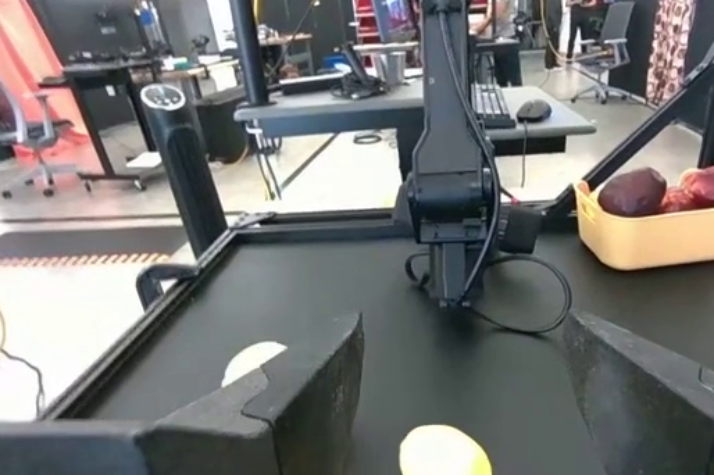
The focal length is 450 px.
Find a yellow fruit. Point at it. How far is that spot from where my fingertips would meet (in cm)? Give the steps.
Where the fingertips would meet: pixel (466, 329), depth: about 11.0 cm
Yellow fruit: pixel (443, 460), depth: about 29.7 cm
Ahead = object depth - fingertip depth = 29.7 - 11.0 = 18.7 cm
Right of the fingertips: about 0.3 cm
Down from the fingertips: about 12.0 cm
Total distance = sqrt(ahead^2 + right^2 + down^2) = sqrt(18.7^2 + 0.3^2 + 12.0^2) = 22.2 cm
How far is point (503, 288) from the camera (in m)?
0.55
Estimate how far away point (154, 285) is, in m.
0.59
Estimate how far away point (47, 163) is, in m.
4.16
